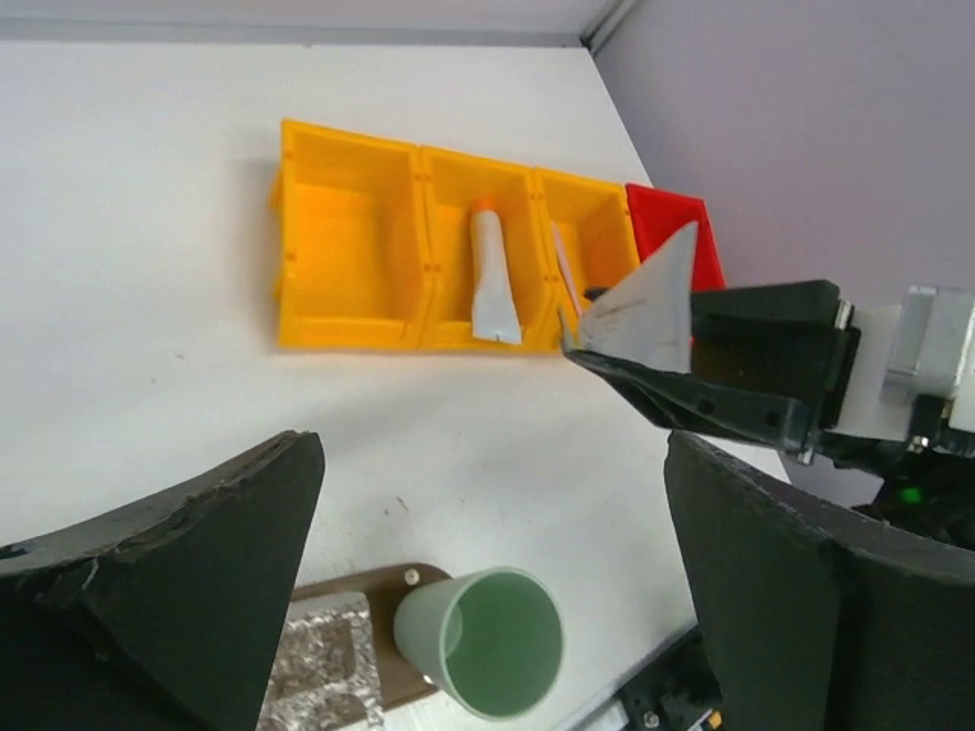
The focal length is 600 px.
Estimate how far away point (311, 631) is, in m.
0.36
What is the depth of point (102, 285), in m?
0.46
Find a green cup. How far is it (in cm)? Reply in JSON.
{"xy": [482, 632], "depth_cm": 45.0}
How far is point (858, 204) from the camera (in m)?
0.65
